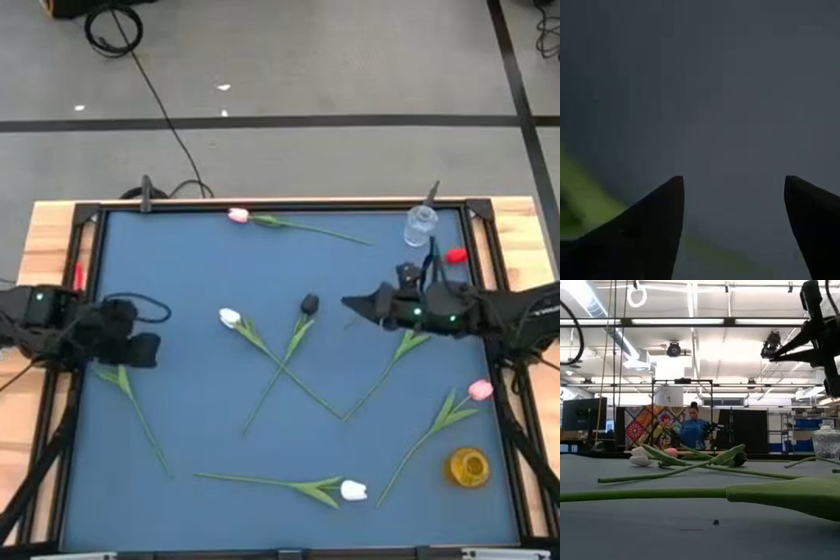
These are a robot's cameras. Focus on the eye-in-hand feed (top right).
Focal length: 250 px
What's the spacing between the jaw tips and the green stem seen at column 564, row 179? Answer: 4.0 in
